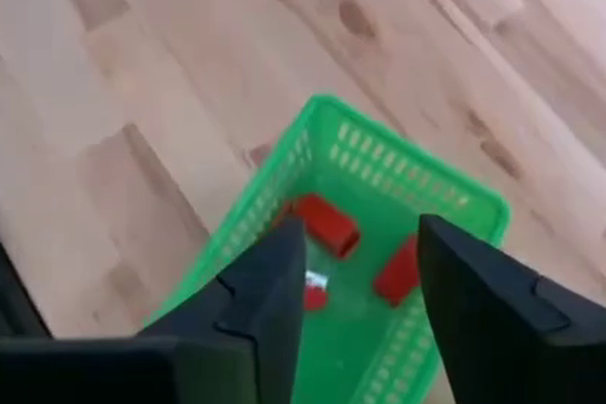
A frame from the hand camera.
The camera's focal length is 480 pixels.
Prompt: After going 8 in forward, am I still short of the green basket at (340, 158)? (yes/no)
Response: no

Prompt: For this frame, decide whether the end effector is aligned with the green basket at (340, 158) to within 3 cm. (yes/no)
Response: no

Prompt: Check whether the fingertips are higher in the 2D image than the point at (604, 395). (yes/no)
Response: yes

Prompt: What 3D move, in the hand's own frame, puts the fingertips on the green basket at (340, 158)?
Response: left by 0.1 in, down by 1.8 in, forward by 6.2 in

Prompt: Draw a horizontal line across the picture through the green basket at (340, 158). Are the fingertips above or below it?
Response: below

